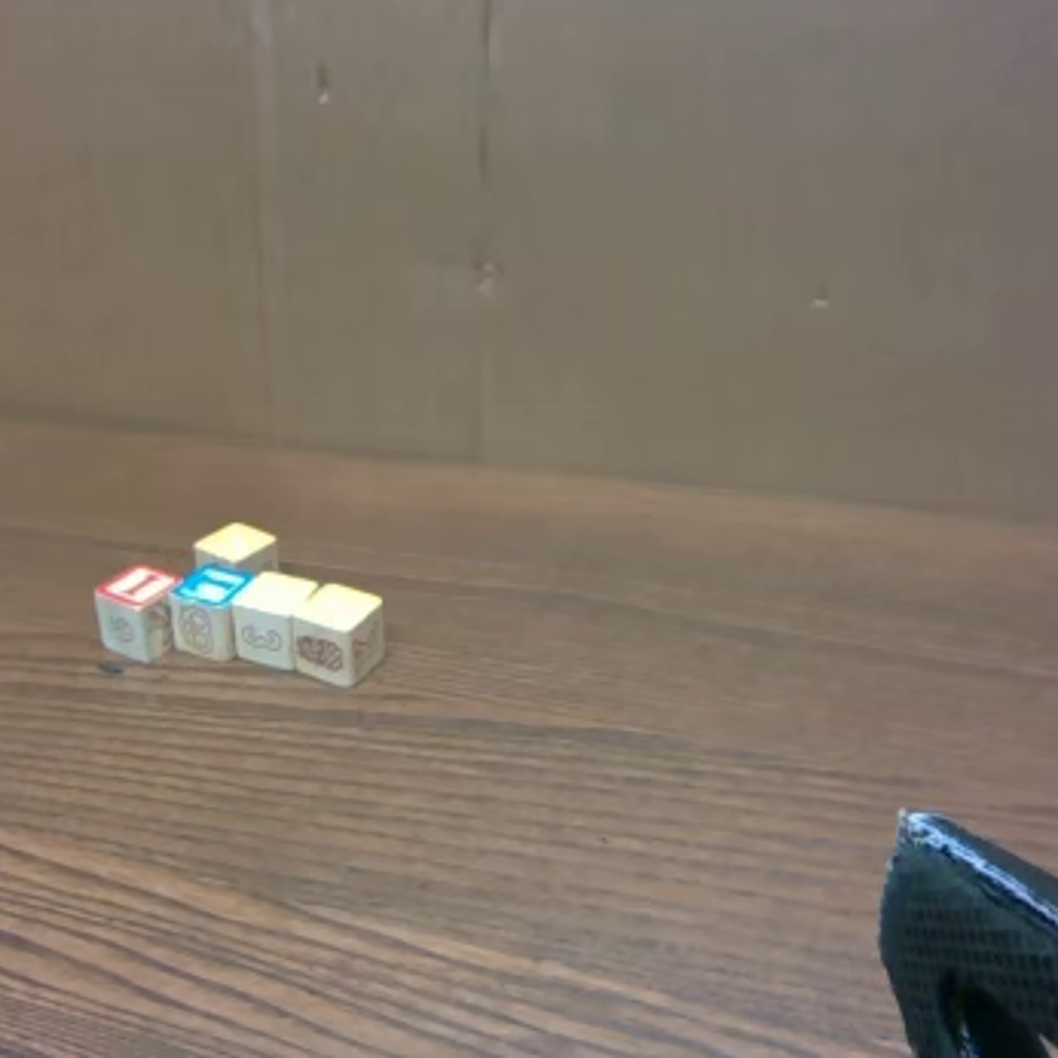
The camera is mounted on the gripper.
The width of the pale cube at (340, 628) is 3.7 cm.
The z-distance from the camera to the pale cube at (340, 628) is 41.9 cm.
